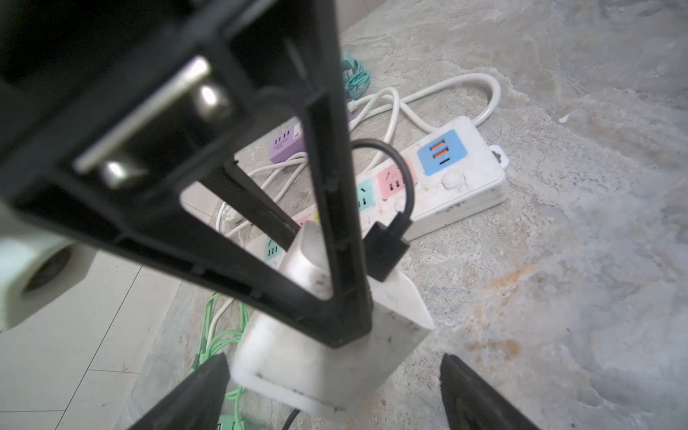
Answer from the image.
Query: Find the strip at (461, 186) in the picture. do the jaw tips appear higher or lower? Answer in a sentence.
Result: The jaw tips are lower in the picture.
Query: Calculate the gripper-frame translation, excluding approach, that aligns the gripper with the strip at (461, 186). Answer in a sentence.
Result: The alignment correction needed for the strip at (461, 186) in the gripper's frame is 102 mm to the right and 31 mm up.
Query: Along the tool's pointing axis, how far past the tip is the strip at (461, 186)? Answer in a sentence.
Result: The axial distance from the jaws to the strip at (461, 186) is 117 mm.
